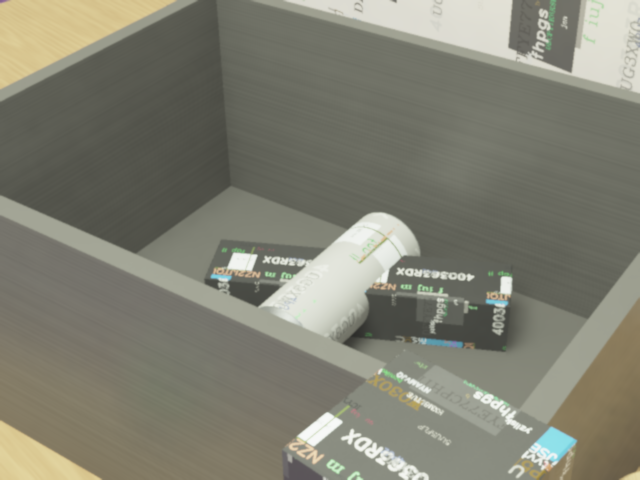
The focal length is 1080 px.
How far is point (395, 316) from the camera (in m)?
0.701
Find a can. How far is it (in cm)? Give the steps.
Pixel: (343, 277)
Edge pixels: (321, 253), (368, 308)
Span in the image = sqrt((368 - 321)**2 + (308 - 253)**2) = 72 px
True span ~ 4.8 cm
Depth = focal length * true span / span in the image = 1080 * 4.8 / 72 = 72.0 cm
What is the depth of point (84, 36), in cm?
113.0
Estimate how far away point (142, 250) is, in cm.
80.5
